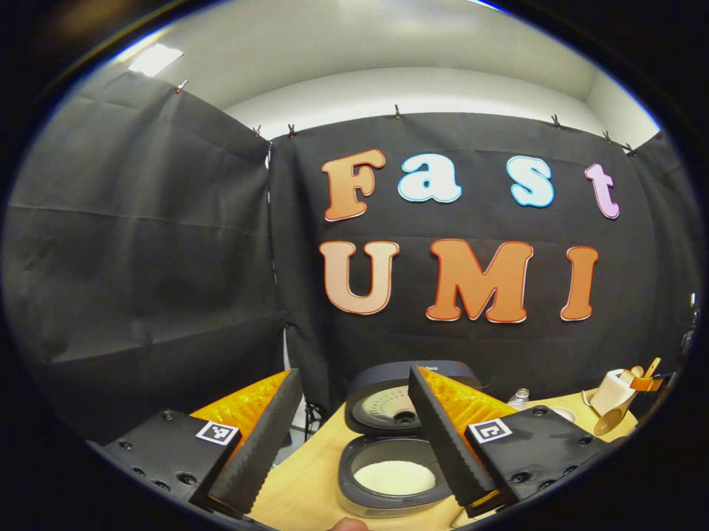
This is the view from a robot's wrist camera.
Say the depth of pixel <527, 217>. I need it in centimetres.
63.6
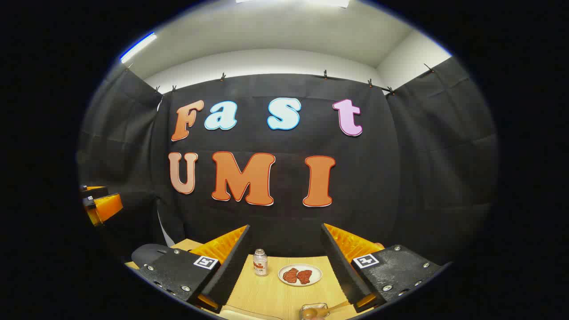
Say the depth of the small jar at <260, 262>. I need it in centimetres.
45.0
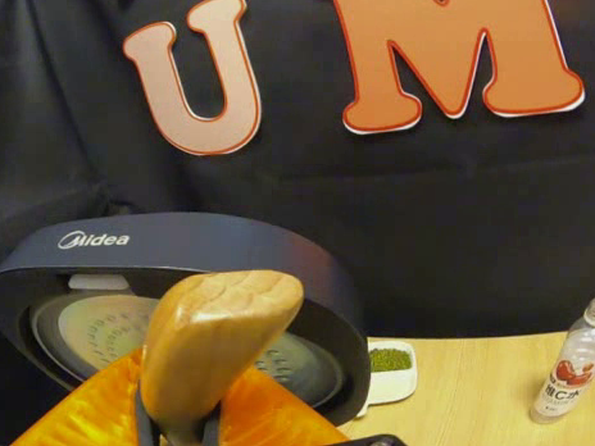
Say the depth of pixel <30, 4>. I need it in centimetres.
67.3
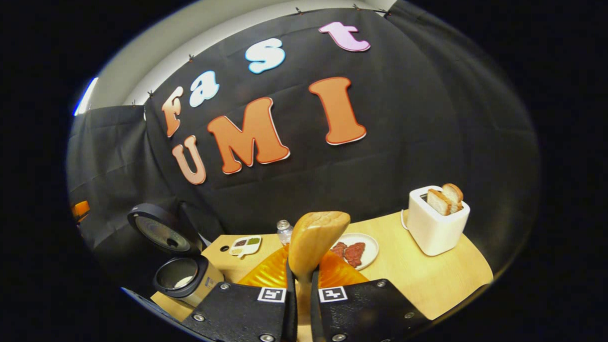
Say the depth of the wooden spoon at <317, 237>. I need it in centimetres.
8.4
